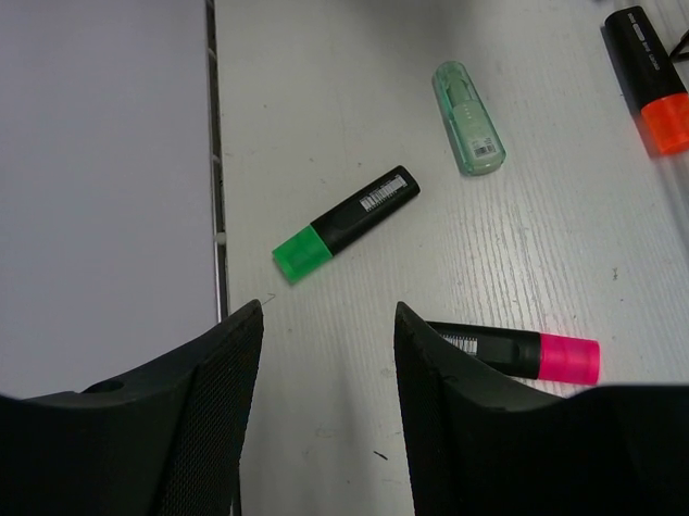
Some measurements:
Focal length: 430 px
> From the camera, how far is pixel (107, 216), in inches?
12.7 in
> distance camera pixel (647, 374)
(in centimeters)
24.1 cm
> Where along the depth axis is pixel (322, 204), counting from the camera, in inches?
11.7 in
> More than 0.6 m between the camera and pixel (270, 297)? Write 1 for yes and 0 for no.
0
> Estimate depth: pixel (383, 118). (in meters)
0.307 m
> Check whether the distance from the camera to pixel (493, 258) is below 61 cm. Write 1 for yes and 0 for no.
1
